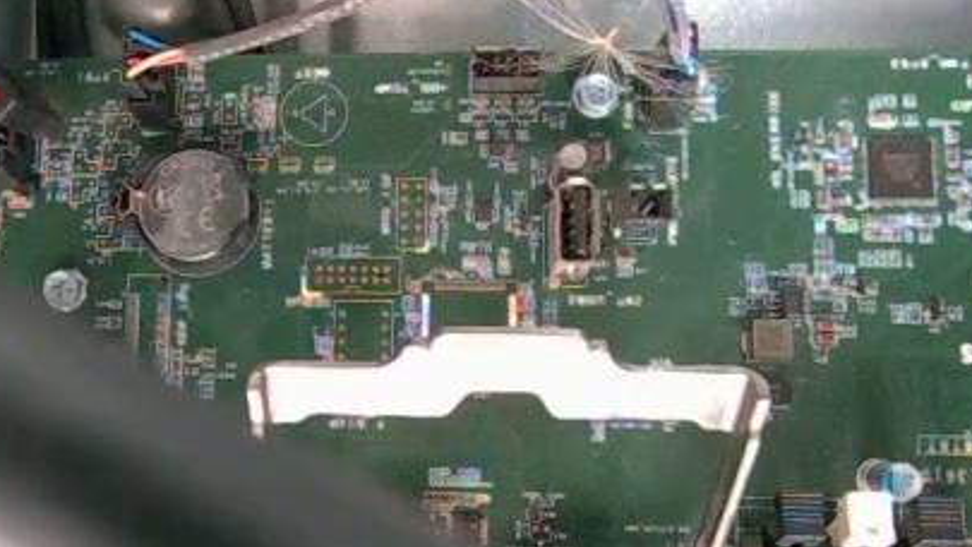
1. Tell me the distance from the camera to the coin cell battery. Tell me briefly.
I'd say 16.5 cm.
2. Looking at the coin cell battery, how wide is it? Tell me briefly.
Around 2.1 cm, I'd say.
